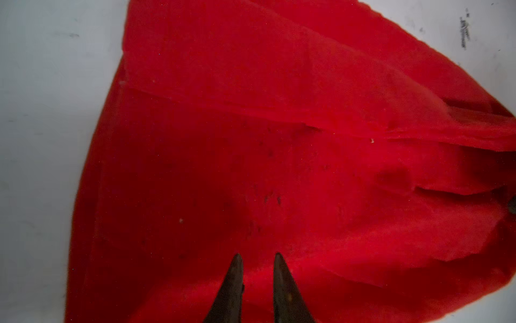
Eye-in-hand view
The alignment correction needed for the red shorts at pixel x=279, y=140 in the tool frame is 1.8cm to the right and 3.7cm up.
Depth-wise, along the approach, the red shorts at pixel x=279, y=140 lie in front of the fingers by 6.8cm.
